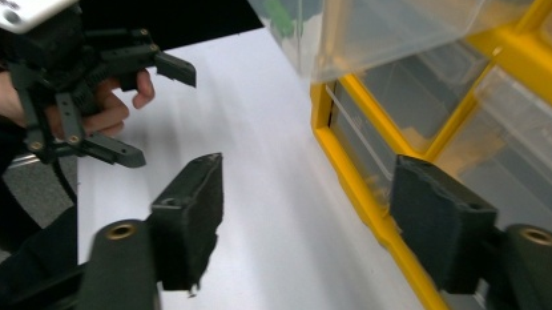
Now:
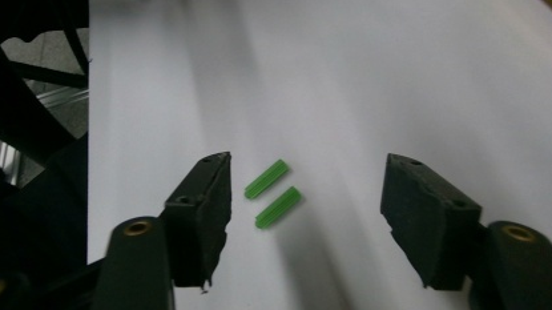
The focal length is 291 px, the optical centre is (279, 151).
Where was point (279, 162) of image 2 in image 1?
hidden
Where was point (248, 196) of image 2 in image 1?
hidden
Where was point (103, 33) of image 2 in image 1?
[86, 164]
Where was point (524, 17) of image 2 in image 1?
[323, 164]
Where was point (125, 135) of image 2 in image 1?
hidden
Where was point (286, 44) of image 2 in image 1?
hidden
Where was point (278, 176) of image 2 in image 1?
hidden
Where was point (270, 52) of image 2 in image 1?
hidden
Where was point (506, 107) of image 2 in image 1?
[308, 214]
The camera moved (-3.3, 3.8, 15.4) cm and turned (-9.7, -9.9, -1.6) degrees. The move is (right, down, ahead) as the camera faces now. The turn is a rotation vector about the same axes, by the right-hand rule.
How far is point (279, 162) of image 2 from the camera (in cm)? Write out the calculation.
Same point in image 1: hidden, so can't triangulate
Depth by eye ≈ 14.4 cm
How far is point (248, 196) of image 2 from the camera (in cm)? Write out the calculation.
Same point in image 1: hidden, so can't triangulate
Depth by eye ≈ 14.2 cm
